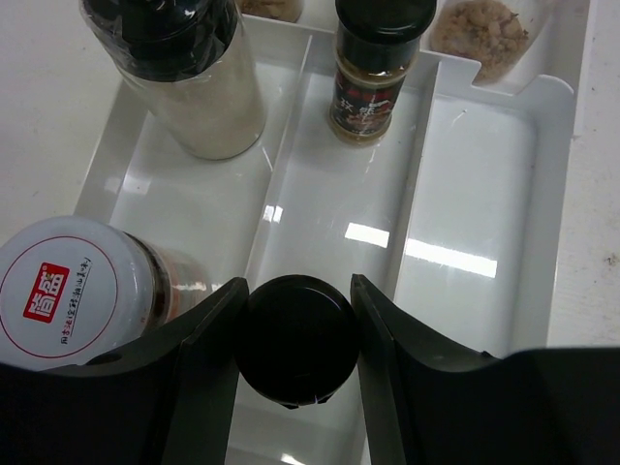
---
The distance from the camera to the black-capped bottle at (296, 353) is 0.122 meters.
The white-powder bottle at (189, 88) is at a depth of 0.169 meters.
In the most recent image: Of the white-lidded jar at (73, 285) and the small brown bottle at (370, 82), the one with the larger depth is the small brown bottle.
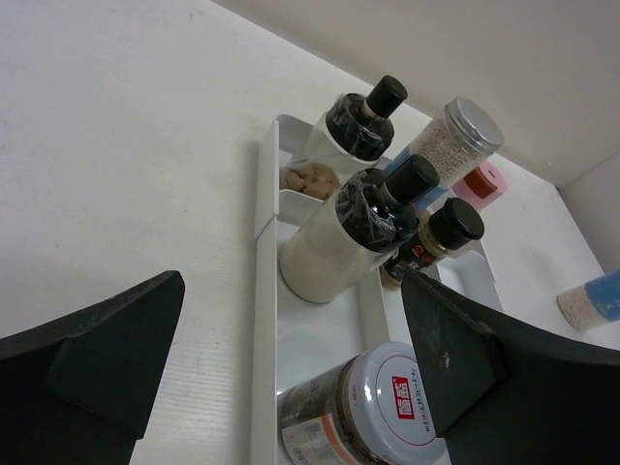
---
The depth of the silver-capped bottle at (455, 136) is 0.315 meters.
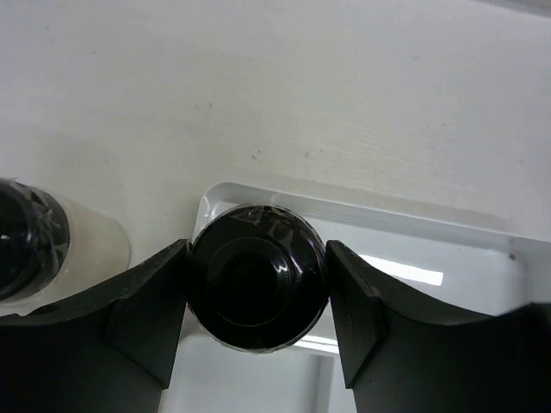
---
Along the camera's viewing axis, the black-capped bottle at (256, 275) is 0.112 meters out.
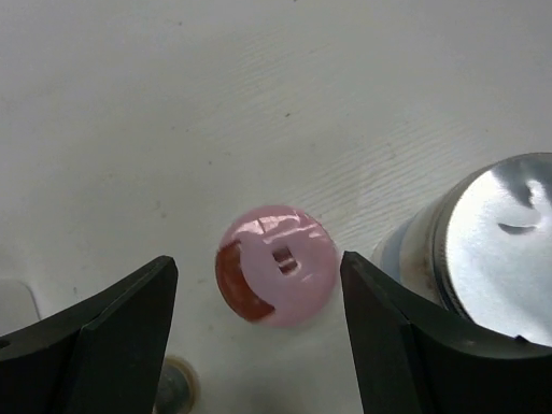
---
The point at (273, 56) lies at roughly 0.295 meters from the camera.
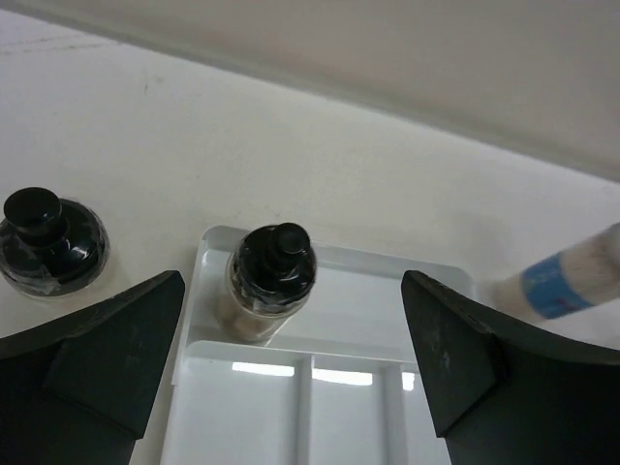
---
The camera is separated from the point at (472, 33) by 0.438 meters.
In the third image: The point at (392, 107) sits 0.297 meters from the camera.
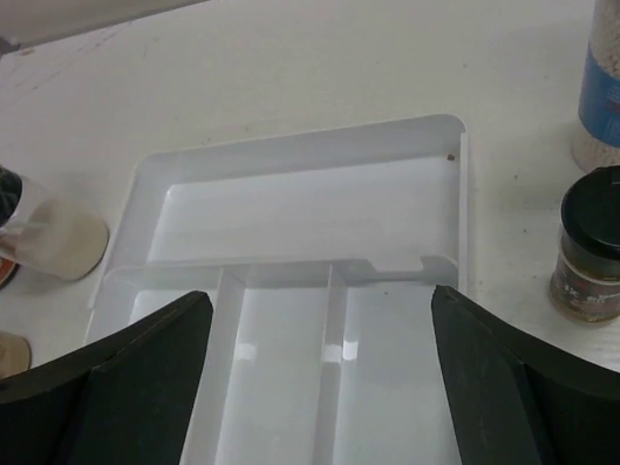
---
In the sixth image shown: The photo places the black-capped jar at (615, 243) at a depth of 0.165 meters.
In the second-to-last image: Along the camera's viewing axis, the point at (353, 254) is 0.366 meters out.
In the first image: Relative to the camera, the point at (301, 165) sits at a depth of 0.249 meters.
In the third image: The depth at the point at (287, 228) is 0.118 meters.
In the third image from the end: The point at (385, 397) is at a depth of 0.093 meters.
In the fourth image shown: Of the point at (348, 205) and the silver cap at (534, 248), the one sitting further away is the point at (348, 205).
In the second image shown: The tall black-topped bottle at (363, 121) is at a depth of 0.300 meters.
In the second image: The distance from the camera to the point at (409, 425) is 0.186 meters.
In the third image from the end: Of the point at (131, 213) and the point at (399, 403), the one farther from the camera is the point at (131, 213).
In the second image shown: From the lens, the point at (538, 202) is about 0.720 meters away.
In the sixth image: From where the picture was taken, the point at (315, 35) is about 0.442 meters away.
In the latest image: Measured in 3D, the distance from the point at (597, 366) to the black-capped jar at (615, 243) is 0.108 meters.
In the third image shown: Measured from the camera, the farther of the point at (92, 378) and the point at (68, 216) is the point at (68, 216).
